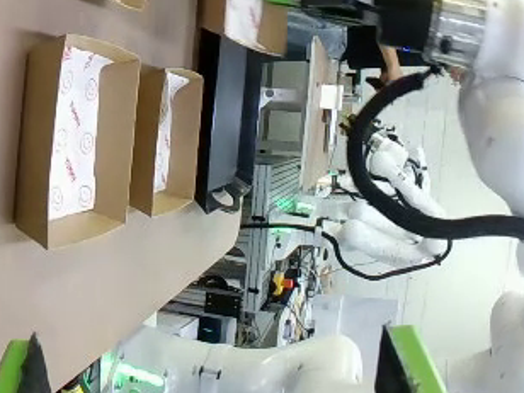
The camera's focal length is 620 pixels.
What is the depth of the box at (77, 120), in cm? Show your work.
True size: about 15.7 cm
Edges: (67, 244), (85, 38)
Apparent size = sqrt((85 - 67)^2 + (244 - 38)^2) = 207 px
Depth = focal length * true size / apparent size = 620 * 15.7 / 207 = 47.0 cm
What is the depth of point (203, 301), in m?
2.762
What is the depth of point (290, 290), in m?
2.955
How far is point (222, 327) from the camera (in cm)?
289.6
